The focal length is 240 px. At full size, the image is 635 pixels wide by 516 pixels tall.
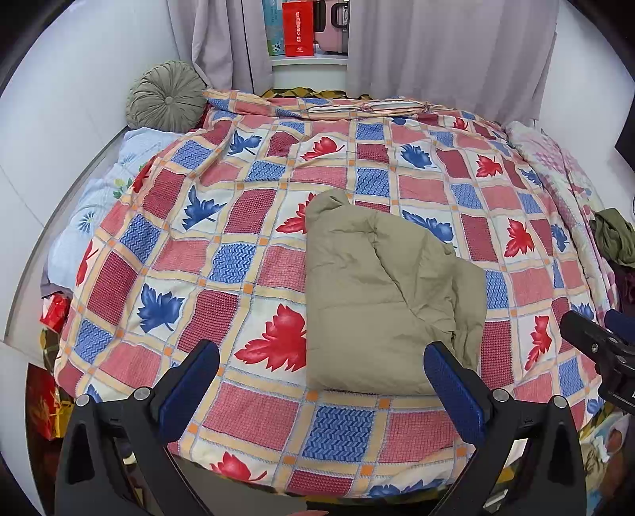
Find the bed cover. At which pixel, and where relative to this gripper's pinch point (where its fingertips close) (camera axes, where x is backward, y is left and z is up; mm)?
[246, 246], offset (-387, 159, 89)

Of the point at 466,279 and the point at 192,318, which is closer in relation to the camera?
the point at 466,279

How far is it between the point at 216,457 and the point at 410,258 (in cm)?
45.7

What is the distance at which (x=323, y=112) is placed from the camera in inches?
29.69

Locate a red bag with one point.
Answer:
[298, 28]

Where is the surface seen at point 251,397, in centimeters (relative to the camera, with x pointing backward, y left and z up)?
(-36.9, 11.8, -21.6)

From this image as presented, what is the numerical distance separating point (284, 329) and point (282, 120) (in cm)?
71.2

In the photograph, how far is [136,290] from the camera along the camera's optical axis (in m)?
0.452

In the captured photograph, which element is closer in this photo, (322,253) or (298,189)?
(322,253)

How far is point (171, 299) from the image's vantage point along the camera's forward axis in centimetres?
46.2

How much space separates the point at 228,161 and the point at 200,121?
39.7cm

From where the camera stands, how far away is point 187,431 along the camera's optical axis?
0.315 m

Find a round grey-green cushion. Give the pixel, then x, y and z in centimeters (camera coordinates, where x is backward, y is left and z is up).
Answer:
(166, 95), at (-63.3, 60.3, 69.6)

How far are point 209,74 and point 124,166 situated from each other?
1.830ft

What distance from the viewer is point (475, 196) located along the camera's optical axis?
612 millimetres

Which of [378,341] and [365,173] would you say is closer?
[378,341]

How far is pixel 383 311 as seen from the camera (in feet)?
1.120

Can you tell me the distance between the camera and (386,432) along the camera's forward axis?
32.9 cm

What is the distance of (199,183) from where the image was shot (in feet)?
1.945

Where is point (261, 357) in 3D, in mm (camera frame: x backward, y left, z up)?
(-409, 104, -153)
